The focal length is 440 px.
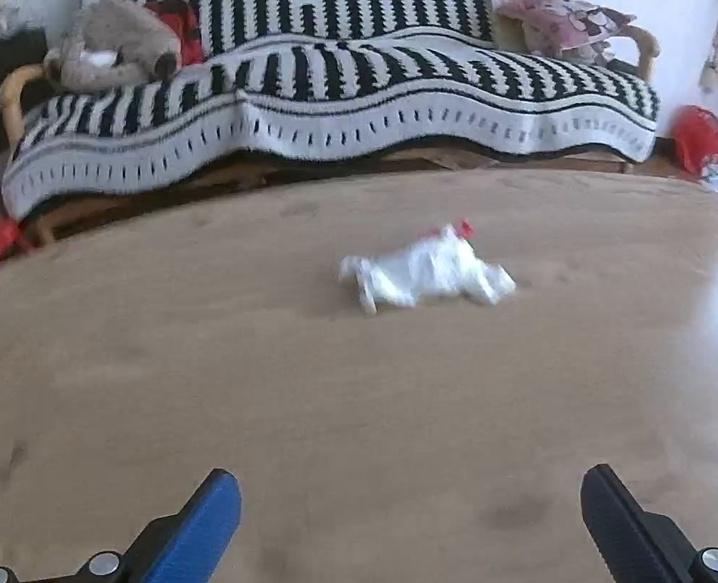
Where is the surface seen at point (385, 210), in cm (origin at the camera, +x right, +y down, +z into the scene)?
(2.4, -7.7, 41.5)

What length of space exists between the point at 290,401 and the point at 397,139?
0.77 metres

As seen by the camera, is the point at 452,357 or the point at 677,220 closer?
the point at 452,357

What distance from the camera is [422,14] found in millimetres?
1195

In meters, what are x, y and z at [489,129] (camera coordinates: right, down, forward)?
(0.283, -0.371, 0.915)

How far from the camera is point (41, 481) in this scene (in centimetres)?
20.7

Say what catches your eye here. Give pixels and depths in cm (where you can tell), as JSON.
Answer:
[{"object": "black-and-white striped blanket", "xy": [332, 93], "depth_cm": 84.8}, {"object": "red bag", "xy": [701, 136], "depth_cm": 164.3}, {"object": "small red scrap", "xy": [463, 229]}, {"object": "plush toy", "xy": [117, 46], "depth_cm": 94.8}, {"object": "crumpled white tissue wad", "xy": [428, 272], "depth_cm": 30.6}, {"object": "wooden table", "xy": [332, 430], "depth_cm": 23.6}]

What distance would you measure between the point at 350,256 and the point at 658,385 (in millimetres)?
255

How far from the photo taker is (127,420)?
244 mm

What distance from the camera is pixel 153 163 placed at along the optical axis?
2.769 feet

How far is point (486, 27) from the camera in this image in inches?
48.28

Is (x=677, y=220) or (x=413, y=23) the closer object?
(x=677, y=220)

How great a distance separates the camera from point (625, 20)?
0.94m

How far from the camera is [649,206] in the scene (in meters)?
0.44

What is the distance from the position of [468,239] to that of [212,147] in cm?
67.4

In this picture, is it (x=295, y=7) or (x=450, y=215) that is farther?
(x=295, y=7)

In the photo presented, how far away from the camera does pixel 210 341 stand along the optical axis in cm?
29.3
